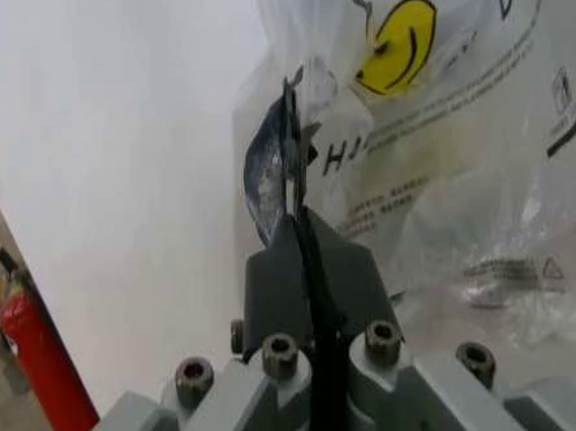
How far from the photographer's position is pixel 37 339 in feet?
2.922

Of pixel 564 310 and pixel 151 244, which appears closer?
pixel 564 310

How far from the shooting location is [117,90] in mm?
639

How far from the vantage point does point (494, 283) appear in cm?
48.2

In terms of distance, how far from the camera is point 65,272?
81.5 centimetres

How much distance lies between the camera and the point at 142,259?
0.724 metres

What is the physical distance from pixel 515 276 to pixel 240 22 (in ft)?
1.271

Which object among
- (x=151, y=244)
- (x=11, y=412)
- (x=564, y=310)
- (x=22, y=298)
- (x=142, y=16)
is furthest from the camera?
(x=11, y=412)

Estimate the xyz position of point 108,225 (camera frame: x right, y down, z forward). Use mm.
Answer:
(-320, 14, 730)

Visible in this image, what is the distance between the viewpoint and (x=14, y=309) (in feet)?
2.927

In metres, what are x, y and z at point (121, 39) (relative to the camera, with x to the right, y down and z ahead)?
(-0.246, -0.194, 0.611)

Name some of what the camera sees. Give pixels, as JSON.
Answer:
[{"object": "smiley bag", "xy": [455, 113]}]

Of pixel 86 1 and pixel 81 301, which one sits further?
pixel 81 301

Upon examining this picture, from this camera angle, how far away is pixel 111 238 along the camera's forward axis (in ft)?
2.415

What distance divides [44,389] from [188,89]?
0.677 metres

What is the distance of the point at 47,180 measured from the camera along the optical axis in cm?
75.6

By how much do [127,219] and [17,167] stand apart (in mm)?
265

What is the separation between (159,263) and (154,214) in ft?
0.230
